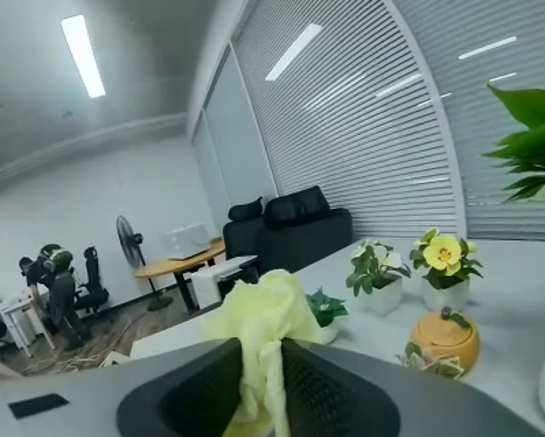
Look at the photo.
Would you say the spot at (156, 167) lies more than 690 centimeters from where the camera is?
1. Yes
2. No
2
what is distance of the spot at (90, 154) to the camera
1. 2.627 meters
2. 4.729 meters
1
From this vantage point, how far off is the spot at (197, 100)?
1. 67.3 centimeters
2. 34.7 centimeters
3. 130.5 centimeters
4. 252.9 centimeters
4
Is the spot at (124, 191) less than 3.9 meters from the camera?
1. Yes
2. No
1
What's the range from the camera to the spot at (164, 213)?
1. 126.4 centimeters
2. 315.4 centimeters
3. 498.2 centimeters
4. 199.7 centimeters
2
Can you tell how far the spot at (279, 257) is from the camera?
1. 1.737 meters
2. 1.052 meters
2
